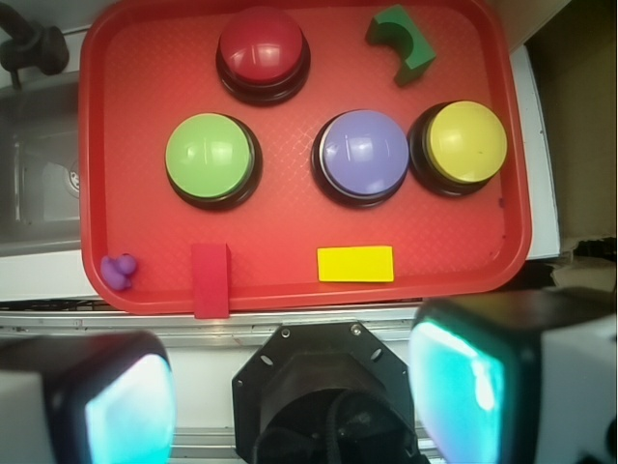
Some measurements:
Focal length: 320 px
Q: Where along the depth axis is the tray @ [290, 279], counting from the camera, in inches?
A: About 12 inches.
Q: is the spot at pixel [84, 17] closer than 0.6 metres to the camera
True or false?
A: True.
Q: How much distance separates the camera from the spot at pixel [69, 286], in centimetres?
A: About 32 centimetres.
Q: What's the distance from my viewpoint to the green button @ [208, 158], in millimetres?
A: About 284 millimetres.
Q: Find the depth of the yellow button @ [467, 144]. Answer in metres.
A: About 0.28 metres.
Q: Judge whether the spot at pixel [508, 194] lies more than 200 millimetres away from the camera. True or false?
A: True.
